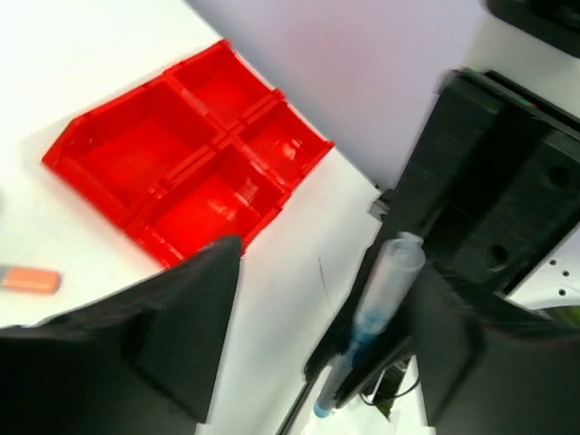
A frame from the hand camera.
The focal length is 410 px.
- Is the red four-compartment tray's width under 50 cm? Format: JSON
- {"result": true}
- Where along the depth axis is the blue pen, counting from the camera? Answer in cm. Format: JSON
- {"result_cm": 12}
